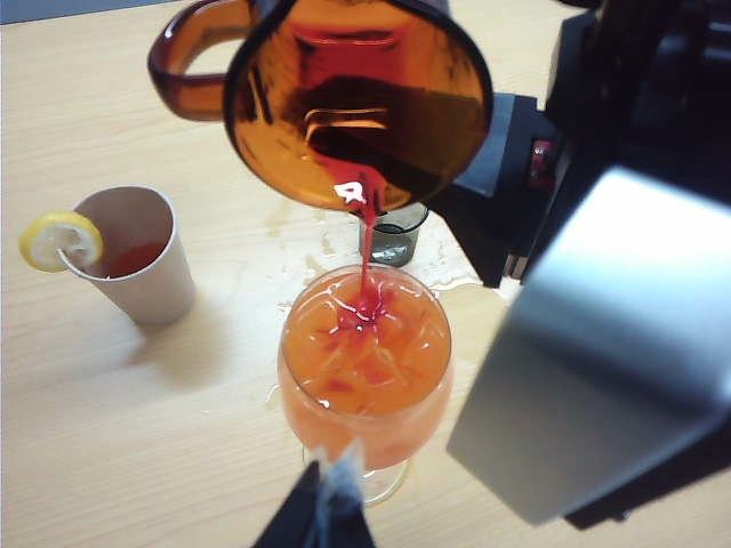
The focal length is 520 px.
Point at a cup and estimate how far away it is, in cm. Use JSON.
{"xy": [145, 273], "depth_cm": 32.9}
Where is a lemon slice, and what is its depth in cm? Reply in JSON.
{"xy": [70, 233], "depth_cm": 33.1}
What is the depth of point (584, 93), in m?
0.124
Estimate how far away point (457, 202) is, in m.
0.151
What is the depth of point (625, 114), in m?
0.118
